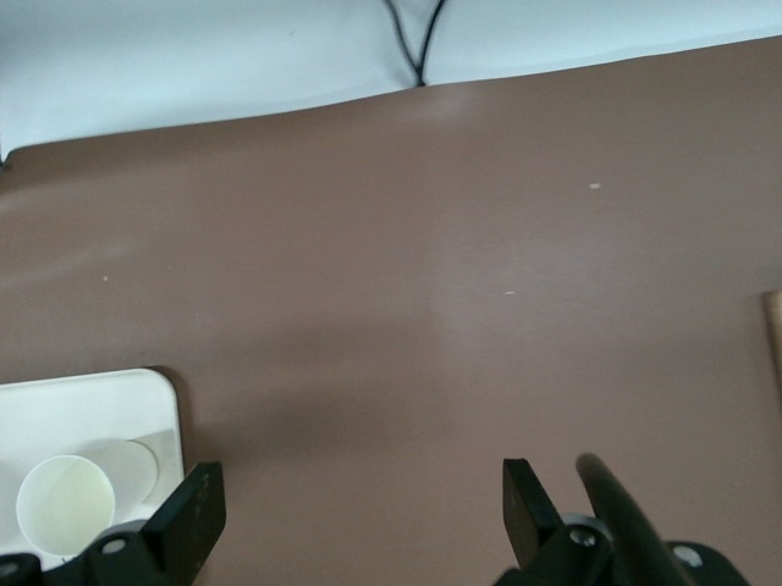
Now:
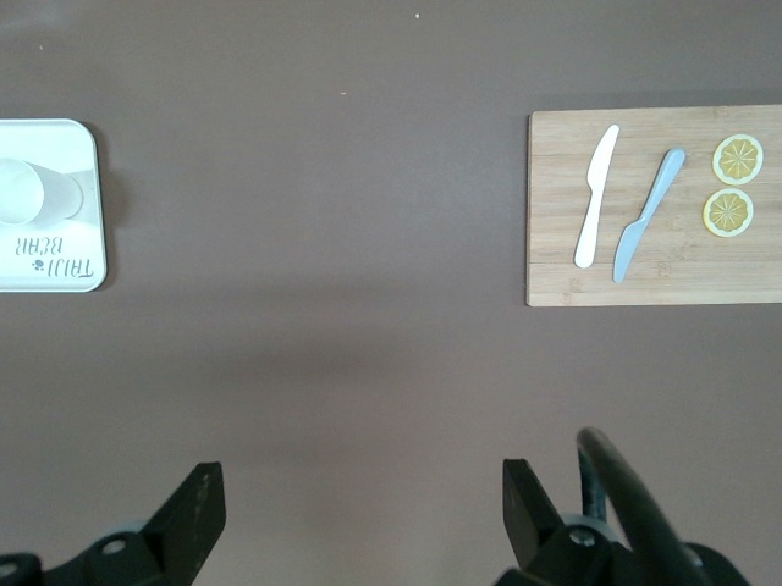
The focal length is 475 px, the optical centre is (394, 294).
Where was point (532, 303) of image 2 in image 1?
out of view
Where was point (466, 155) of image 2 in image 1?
[690, 355]
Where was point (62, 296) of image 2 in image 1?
out of view
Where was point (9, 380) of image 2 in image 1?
out of view
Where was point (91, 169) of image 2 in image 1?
[170, 428]
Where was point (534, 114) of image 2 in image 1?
[779, 291]
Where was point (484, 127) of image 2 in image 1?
[709, 315]
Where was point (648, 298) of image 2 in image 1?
out of view
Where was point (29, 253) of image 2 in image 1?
hidden
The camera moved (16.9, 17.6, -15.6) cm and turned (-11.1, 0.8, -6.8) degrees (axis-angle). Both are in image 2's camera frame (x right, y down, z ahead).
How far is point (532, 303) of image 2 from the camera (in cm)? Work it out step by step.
In image 1: out of view, so can't triangulate
Estimated depth: about 60.3 cm
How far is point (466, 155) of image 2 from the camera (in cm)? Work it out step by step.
In image 1: (690, 355)
Lens distortion: small
Without the rotation = (690, 355) rotated by (11.1, -0.8, 6.8) degrees = (673, 296)
Shift in x = 673 - 466 = 207 px
Pixels from centre = 673 - 394 = 279 px
Depth = (focal length * move right - pixels from centre * move ahead) / shift = (475 * 16.9 - 279 * (-15.6)) / 207 = (8027.5 - (-4352.4)) / 207 = 12379.9 / 207 = 59.8 cm
